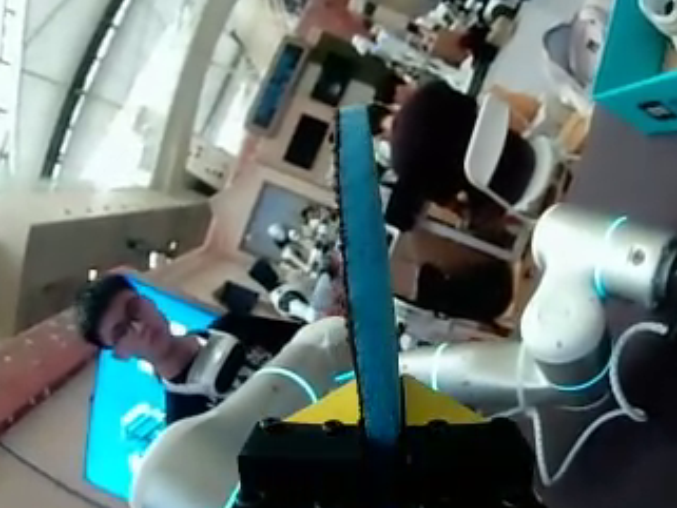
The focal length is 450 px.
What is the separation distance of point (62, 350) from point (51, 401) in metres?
0.671

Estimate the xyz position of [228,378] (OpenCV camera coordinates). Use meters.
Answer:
(-0.268, 0.302, 1.026)

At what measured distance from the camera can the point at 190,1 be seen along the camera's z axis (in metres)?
6.660

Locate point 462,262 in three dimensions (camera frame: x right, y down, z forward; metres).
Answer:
(0.719, 0.054, 2.506)

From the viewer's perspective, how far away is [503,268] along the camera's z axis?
2372 millimetres

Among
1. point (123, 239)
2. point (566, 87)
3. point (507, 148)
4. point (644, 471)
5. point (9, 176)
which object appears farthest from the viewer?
point (123, 239)

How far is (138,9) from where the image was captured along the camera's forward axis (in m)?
6.549

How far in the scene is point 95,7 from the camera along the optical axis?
19.128ft

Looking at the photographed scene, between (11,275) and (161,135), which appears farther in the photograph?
(161,135)

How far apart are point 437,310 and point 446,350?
1771mm

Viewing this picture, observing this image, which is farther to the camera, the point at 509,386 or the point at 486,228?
the point at 486,228

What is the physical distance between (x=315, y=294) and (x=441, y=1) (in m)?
3.992

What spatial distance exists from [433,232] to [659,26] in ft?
6.534

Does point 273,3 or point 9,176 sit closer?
point 9,176

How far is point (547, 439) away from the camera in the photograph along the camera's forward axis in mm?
655

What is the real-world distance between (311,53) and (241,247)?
3.522 meters

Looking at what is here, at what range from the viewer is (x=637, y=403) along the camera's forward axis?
0.484 m

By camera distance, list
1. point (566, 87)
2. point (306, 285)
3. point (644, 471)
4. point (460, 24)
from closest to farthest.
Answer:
point (644, 471), point (566, 87), point (306, 285), point (460, 24)

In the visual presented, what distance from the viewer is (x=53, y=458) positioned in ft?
7.511

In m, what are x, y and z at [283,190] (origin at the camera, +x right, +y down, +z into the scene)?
(-0.931, -1.052, 7.389)

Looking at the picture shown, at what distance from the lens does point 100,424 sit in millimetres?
1521

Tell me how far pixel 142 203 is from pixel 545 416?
755.7cm

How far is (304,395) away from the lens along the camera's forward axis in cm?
52.3
